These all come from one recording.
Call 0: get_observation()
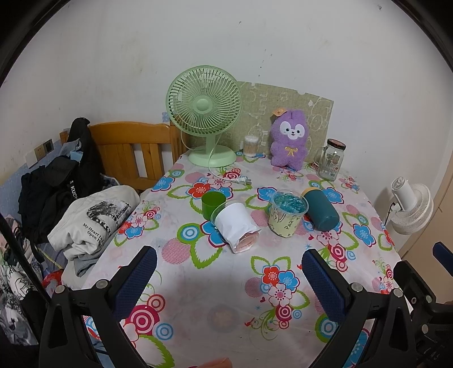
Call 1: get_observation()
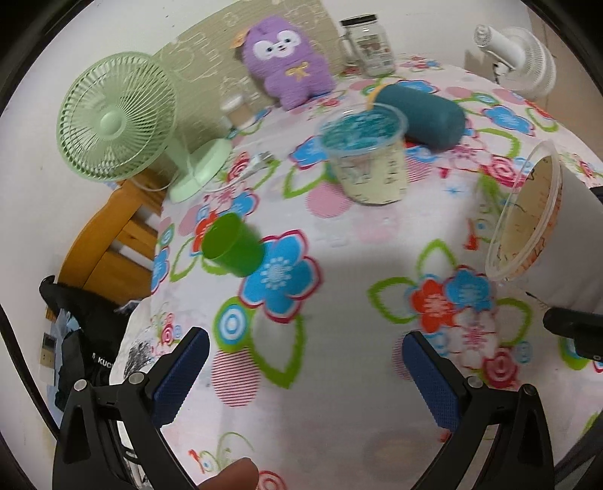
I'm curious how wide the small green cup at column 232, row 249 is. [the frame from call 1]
4.7 centimeters, roughly.

